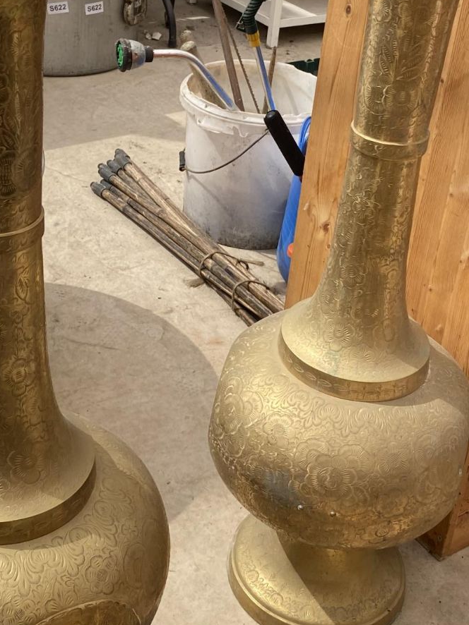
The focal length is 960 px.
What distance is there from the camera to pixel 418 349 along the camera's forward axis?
5.41 feet

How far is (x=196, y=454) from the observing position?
225cm

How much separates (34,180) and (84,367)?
4.75 ft

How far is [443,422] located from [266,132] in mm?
1361

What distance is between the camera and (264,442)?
5.31ft

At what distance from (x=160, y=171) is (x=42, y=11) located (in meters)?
2.45

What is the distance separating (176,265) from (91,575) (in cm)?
173

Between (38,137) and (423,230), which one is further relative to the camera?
(423,230)

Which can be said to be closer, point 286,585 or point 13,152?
point 13,152

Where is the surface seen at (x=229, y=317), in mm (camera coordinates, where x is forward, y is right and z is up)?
(2708, -16, -12)

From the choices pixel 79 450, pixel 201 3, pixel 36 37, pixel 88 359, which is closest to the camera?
pixel 36 37

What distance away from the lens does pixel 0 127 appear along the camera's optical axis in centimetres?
98

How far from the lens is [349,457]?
1.57 meters

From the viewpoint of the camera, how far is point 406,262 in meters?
1.66

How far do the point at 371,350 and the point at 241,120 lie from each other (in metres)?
1.32

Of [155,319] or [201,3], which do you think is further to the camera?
[201,3]

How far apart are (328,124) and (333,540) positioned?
84 cm

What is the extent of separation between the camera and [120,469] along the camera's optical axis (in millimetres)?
1373

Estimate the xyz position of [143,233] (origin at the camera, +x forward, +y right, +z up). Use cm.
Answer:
(305, -29, 25)

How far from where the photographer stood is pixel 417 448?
1.58 metres

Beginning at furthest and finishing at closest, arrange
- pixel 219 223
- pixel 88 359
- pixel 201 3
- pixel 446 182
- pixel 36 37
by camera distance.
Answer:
1. pixel 201 3
2. pixel 219 223
3. pixel 88 359
4. pixel 446 182
5. pixel 36 37

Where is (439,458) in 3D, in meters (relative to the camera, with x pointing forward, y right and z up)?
(1.61, 0.33, -0.24)

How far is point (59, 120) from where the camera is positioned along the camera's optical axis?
3673 millimetres
